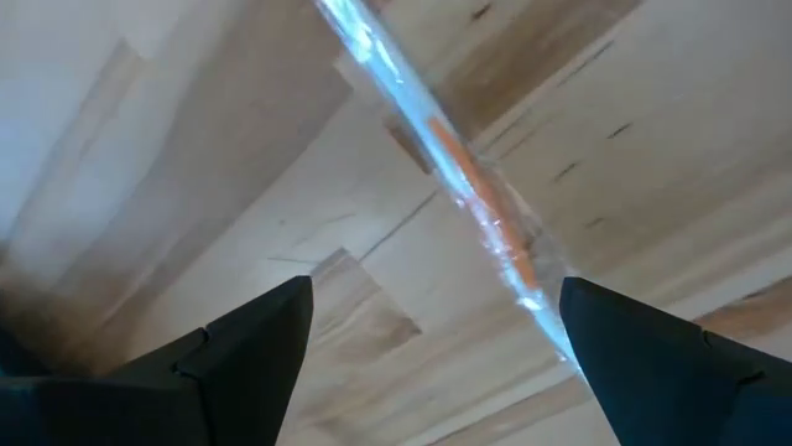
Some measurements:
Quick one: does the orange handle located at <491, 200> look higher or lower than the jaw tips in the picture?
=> Higher.
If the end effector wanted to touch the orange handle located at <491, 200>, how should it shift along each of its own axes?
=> Right by 1.8 cm / up by 2.1 cm / forward by 2.0 cm.
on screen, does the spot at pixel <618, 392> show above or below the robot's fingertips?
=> Below.
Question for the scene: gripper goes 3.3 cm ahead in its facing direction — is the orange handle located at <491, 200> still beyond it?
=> Nope.
